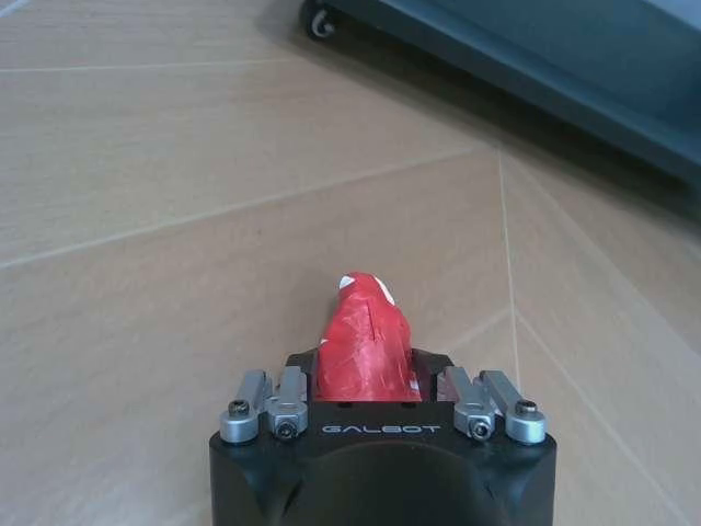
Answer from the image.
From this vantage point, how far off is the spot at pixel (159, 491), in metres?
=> 0.173 m
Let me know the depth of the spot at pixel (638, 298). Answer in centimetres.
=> 36.1 cm
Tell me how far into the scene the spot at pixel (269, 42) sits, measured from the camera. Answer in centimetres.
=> 37.5 cm
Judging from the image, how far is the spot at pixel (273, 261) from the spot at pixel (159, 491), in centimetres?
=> 12.8 cm
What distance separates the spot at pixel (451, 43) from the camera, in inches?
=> 13.3 in
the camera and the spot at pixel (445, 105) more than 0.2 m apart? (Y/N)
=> Y
